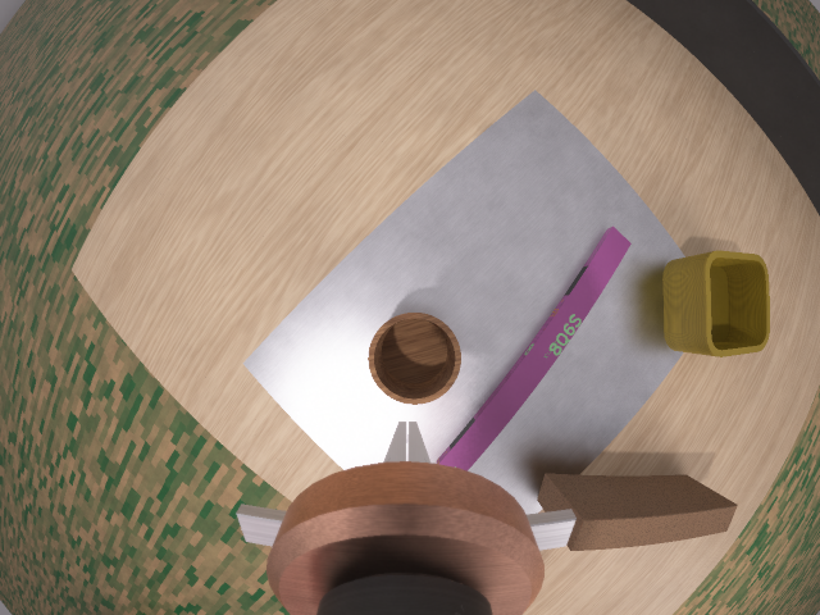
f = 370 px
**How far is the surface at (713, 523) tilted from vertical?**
roughly 90°

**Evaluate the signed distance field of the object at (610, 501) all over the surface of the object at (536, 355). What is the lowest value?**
roughly 75 millimetres

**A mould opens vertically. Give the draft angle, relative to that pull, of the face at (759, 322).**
roughly 0°

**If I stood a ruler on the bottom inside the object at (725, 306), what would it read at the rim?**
roughly 64 millimetres

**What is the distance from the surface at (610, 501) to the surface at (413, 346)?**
roughly 236 millimetres

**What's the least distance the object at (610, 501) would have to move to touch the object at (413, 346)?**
roughly 151 millimetres

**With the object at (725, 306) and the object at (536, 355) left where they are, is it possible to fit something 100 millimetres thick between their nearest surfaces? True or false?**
false

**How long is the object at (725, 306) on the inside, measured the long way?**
roughly 100 millimetres

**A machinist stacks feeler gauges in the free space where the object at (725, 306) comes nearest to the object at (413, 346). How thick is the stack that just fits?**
roughly 237 millimetres

